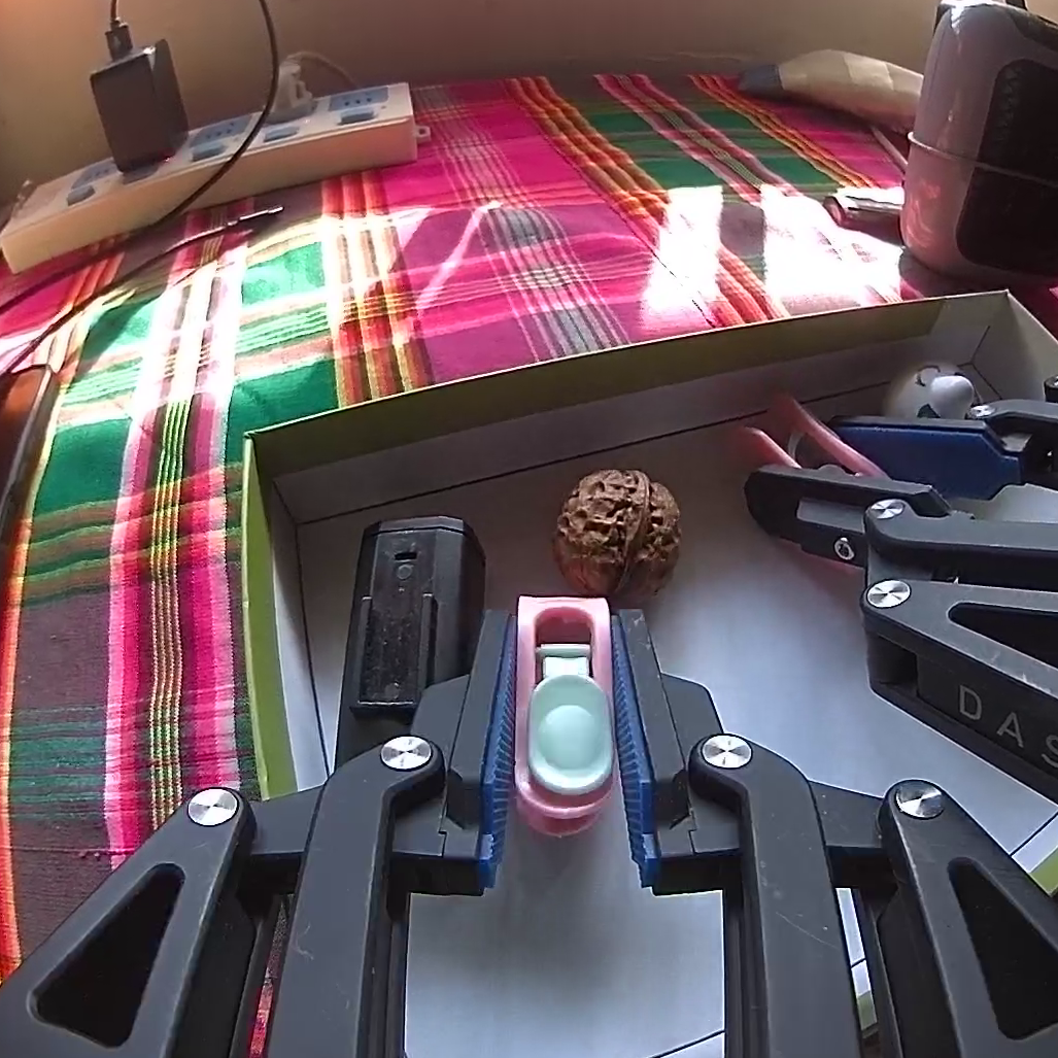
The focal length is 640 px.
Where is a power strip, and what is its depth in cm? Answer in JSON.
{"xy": [364, 128], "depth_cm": 27.2}
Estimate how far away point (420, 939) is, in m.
0.094
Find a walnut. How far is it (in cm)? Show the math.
Location: (621, 518)
Edges: (558, 520), (678, 550)
Apparent size = √((678 - 558)² + (550 - 520)²) = 124 px
True size ≈ 2.6 cm
Depth = focal length · true size / apparent size = 640 · 2.6 / 124 = 13.4 cm
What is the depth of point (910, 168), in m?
0.224
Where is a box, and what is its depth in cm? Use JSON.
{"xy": [564, 988], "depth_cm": 8.9}
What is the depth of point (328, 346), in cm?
19.8
